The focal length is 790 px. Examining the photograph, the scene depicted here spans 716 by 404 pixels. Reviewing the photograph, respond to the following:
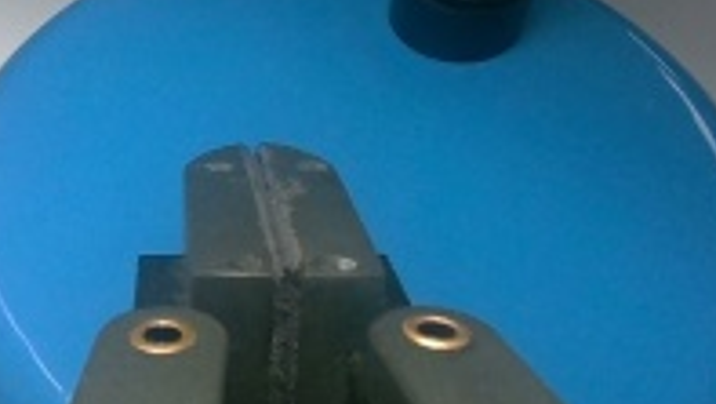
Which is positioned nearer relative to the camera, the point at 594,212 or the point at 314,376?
the point at 314,376

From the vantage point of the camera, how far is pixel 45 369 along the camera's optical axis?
10.6 centimetres

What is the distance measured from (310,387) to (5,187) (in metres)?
0.072

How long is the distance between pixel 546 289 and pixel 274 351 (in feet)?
0.191

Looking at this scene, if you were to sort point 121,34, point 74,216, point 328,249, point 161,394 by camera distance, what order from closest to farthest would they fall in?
point 161,394
point 328,249
point 74,216
point 121,34

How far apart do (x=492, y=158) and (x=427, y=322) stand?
6.7 cm

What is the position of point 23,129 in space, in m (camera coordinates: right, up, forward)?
(-0.058, 0.013, 0.130)

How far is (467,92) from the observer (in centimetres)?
14.6

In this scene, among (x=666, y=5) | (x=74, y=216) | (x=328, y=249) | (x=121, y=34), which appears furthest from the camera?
(x=666, y=5)

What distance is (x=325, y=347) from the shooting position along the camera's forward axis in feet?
0.260

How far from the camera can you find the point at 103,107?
0.134 meters

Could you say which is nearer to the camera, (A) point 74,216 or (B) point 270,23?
(A) point 74,216

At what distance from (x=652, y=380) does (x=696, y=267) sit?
2.2cm

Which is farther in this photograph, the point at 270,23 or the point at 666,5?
the point at 666,5

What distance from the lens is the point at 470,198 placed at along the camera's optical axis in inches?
5.22

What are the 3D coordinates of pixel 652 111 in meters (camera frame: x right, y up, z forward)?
(0.049, 0.015, 0.149)

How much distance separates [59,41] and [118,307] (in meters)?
0.059

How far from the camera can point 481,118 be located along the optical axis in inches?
5.63

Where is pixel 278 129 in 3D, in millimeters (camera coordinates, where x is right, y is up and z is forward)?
(-14, 12, 136)

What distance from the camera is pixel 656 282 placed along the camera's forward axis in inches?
5.05

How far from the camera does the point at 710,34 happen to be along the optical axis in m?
0.200

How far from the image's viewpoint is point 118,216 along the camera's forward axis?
0.122 meters
